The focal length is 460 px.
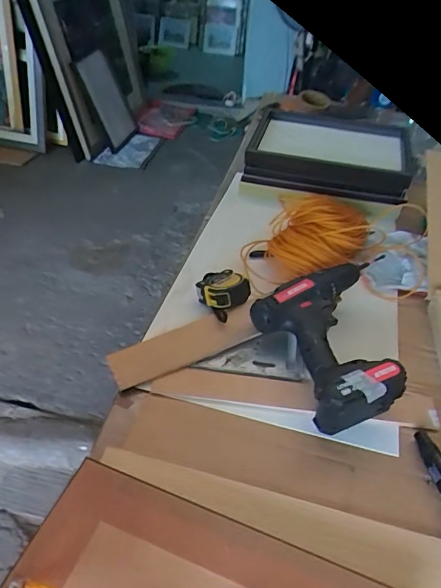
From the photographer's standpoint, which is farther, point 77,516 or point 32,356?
point 32,356

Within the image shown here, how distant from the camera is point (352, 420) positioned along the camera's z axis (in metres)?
0.553

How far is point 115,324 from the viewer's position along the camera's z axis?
1.708m

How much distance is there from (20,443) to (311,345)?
1083 millimetres

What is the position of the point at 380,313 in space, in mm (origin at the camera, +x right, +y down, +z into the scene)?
(252, 31, 731)

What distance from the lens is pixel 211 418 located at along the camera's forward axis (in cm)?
57.1

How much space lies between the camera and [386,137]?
3.337 feet

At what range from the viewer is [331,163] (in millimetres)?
953

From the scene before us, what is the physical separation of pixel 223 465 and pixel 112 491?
12.3 cm

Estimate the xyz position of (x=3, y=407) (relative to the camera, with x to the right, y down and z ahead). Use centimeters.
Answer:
(-66.9, 35.1, 143.0)

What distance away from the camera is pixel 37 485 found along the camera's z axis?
49.96 inches

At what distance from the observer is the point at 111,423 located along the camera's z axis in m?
0.561

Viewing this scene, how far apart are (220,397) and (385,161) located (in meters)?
0.632

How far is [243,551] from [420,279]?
1.685 feet

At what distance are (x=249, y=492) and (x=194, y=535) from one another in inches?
3.27

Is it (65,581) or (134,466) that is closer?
(65,581)

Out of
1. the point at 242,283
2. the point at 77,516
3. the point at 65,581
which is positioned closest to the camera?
the point at 65,581

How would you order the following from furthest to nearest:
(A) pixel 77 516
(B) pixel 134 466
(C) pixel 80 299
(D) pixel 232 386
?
(C) pixel 80 299, (D) pixel 232 386, (B) pixel 134 466, (A) pixel 77 516

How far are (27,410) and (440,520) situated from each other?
1252 mm

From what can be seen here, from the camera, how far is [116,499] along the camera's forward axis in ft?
1.523

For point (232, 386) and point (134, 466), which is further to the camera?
point (232, 386)

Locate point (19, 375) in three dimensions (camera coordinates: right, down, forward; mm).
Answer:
(-665, 269, 1539)

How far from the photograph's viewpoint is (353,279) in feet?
2.257
